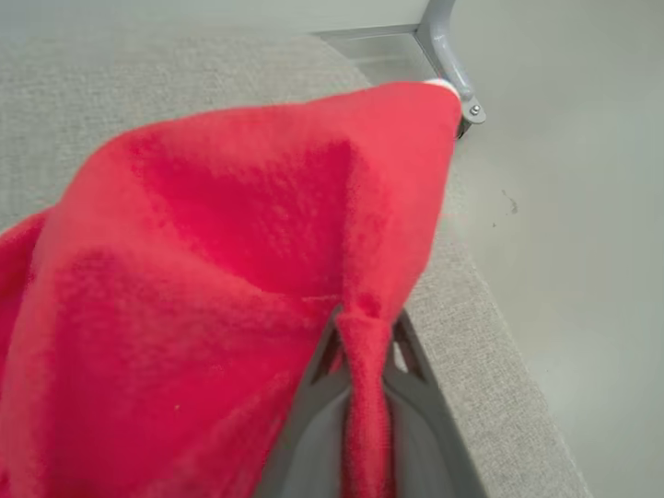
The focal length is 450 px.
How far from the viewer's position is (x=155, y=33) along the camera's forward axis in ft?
0.839

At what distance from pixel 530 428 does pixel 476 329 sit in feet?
0.175

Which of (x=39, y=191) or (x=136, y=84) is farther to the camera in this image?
(x=136, y=84)

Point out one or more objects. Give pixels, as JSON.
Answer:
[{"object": "red garment", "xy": [128, 316]}]

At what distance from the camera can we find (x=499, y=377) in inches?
8.49

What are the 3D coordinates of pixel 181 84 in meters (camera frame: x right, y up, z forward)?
(-0.077, 0.084, 0.239)

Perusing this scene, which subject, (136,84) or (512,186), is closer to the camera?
(136,84)

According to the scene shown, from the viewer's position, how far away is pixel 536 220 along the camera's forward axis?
0.732 m

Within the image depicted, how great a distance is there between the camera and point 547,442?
20.9 centimetres

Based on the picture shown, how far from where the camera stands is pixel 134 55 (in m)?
0.241

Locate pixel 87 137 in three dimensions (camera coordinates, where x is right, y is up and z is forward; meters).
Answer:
(-0.109, 0.049, 0.207)

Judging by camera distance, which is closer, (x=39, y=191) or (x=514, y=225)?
(x=39, y=191)

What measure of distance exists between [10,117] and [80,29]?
70mm

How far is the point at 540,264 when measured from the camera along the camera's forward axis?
0.699 metres

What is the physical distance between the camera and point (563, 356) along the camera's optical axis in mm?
614

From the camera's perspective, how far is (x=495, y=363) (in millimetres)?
219

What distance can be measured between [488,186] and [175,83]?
0.621m

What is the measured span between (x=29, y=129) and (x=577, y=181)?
804mm
